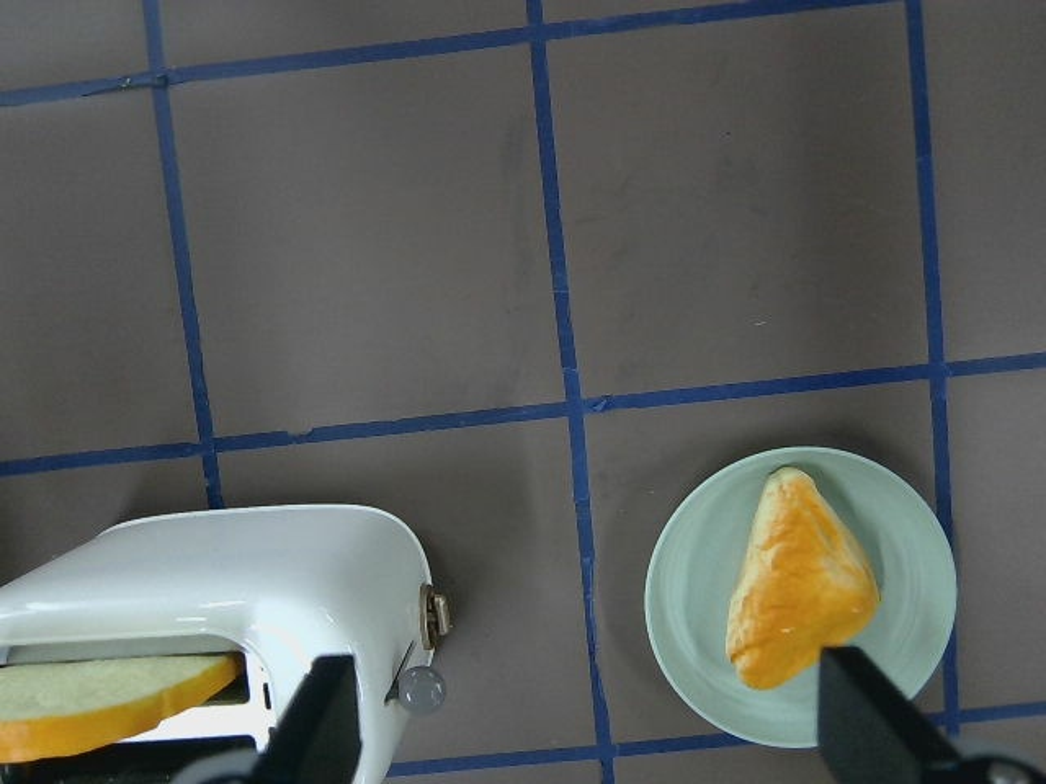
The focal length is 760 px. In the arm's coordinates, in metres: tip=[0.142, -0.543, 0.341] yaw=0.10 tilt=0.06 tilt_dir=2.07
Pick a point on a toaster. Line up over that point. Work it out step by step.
Toaster: pixel (285, 588)
Spot straight below the gripper: (559, 460)
Offset right in the picture ≈ -0.133 m
Offset up in the picture ≈ -0.040 m
Picture right, in the arm's axes = (cos(yaw), sin(yaw)) = (cos(0.10), sin(0.10)) = (0.995, 0.100)
Picture up, in the arm's axes = (-sin(yaw), cos(yaw)) = (-0.100, 0.995)
Move = offset right × picture right + offset up × picture up = -0.133 × (0.995, 0.100) + (-0.040) × (-0.100, 0.995) = (-0.128, -0.053) m
New position = tip + move = (0.142, -0.543) + (-0.128, -0.053) = (0.014, -0.596) m
Length of the move = √((-0.128)² + (-0.053)²) = 0.139 m
Lined up before the move (within 0.02 m)? 0.139 ≥ 0.02, so no
